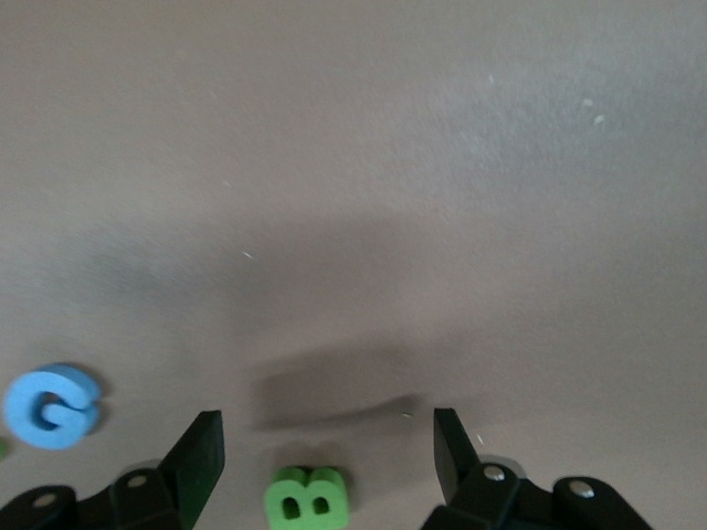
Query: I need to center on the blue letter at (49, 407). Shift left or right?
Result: It's left for the blue letter at (49, 407).
